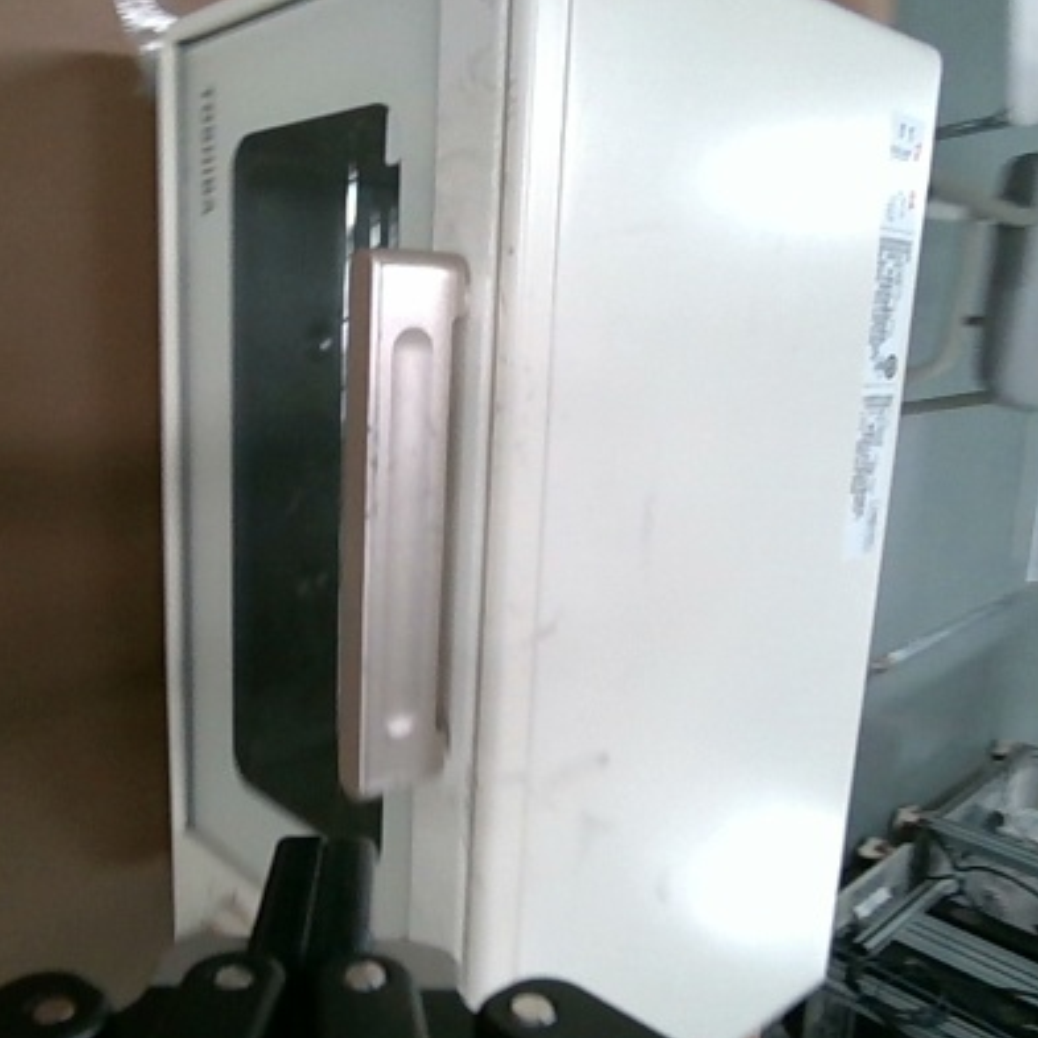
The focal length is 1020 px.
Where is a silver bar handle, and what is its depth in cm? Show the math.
Position in the image: (402, 513)
Edge pixels: (382, 794), (409, 251)
Size in pixels = √((409 - 382)² + (794 - 251)²) = 544 px
Real size ≈ 13.4 cm
Depth = focal length · real size / size in pixels = 1020 · 13.4 / 544 = 25.1 cm
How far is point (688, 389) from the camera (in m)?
0.282
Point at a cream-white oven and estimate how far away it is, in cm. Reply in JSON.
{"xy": [658, 476], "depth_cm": 28.0}
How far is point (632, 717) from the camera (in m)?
0.292
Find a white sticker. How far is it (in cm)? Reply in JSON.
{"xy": [883, 328], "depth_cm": 35.0}
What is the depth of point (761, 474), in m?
0.314
